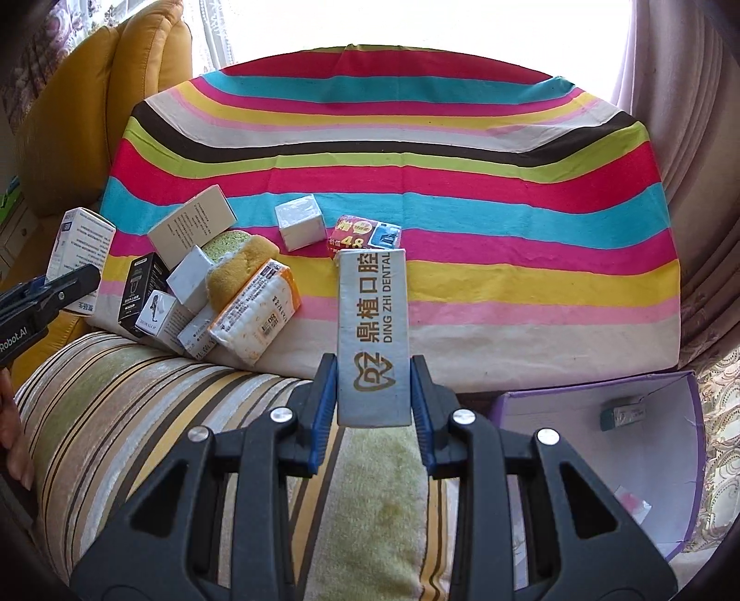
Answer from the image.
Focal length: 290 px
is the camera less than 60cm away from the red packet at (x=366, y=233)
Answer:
yes
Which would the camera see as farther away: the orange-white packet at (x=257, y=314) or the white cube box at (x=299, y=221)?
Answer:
the white cube box
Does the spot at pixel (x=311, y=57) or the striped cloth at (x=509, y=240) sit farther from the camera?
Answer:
the spot at pixel (x=311, y=57)
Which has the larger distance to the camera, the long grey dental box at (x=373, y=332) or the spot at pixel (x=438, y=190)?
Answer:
the spot at pixel (x=438, y=190)
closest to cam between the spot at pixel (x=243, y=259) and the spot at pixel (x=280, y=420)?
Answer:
the spot at pixel (x=280, y=420)
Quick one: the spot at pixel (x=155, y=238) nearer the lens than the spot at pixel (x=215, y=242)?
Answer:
yes
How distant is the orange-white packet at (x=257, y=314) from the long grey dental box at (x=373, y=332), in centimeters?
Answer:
roughly 10.6cm
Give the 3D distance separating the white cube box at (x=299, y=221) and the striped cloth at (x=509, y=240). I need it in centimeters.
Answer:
roughly 21.7cm
